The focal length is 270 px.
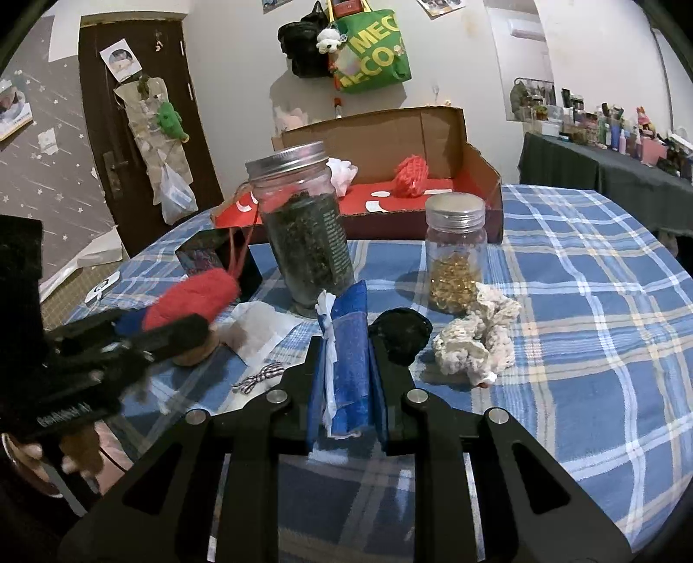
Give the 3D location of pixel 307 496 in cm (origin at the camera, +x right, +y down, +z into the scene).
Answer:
(-1.8, 10.6, 9.5)

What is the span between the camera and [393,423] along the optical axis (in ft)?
0.230

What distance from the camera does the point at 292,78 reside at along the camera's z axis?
43.53 inches

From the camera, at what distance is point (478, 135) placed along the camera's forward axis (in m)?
1.032

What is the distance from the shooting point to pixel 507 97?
2.840 feet

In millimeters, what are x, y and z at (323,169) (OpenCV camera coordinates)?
(-14, -70, 165)

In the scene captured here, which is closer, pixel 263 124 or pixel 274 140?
pixel 274 140

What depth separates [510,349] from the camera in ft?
0.432

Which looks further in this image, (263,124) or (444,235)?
(263,124)

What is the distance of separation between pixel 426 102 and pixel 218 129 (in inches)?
49.01

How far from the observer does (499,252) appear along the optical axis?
23.2cm

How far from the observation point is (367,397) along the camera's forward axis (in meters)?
0.090

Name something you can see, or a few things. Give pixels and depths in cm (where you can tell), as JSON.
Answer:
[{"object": "small striped bow", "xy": [259, 374], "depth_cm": 15.3}, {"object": "cream crocheted scrunchie", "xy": [476, 338]}, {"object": "blue checked tabletop", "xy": [584, 303]}, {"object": "red mesh puff", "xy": [412, 175]}, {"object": "tall jar", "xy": [307, 234], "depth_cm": 17.4}]

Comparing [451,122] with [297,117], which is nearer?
[451,122]

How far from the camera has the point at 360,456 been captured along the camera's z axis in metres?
0.111

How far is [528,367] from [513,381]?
15mm

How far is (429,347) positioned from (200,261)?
21.1 centimetres

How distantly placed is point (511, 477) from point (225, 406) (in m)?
0.165
